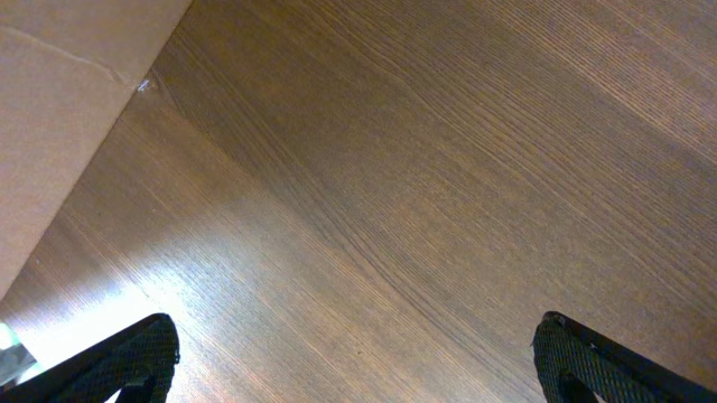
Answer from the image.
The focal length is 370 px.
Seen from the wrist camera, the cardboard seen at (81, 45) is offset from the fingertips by 281 millimetres to the left.
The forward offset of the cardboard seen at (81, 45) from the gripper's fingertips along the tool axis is 323 millimetres.
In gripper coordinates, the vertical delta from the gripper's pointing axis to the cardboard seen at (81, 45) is 55 millimetres up.
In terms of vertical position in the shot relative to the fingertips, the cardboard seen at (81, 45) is further up.
